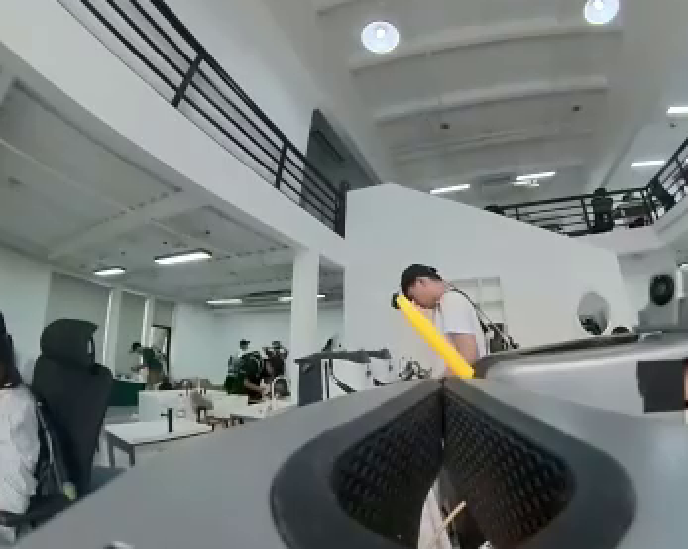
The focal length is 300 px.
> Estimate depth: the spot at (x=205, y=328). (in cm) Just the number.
667.4
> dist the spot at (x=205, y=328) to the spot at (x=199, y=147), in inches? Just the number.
201.6
